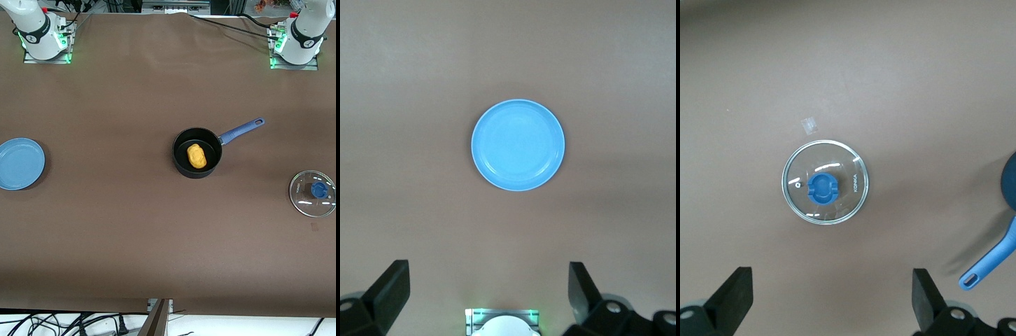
**Question:** depth from camera for the lid located at (826, 183)
No need to be exact. Don't use digits.
**Answer:** Four hundred ninety-five millimetres.

**Question:** how far the lid located at (826, 183) from the point at (924, 317)
No need to be exact. Don't use digits.
**Answer:** Three hundred eighty-two millimetres.

**Question:** What's the distance from my viewpoint to the point at (860, 10)? No need to be exact. Don't use digits.
**Answer:** Four hundred ninety-nine millimetres.

**Question:** The point at (924, 317) and the point at (692, 220): which one is nearer to the camera?
**Answer:** The point at (924, 317).

**Question:** Report the depth value at the point at (984, 267). No need to be exact. Don't use digits.
**Answer:** Four hundred sixty-four millimetres.

**Question:** Camera-to-point at (829, 205) range? No need to be exact. Don't use digits.
**Answer:** Five hundred fifty-three millimetres.

**Question:** Give me the direct distance from the point at (984, 267) to the point at (860, 10). No need to be exact. Don't use digits.
**Answer:** Five hundred eleven millimetres.

**Question:** Need depth of the point at (767, 246) from the camera. No need to be exact. Don't use digits.
**Answer:** Five hundred sixty-seven millimetres.

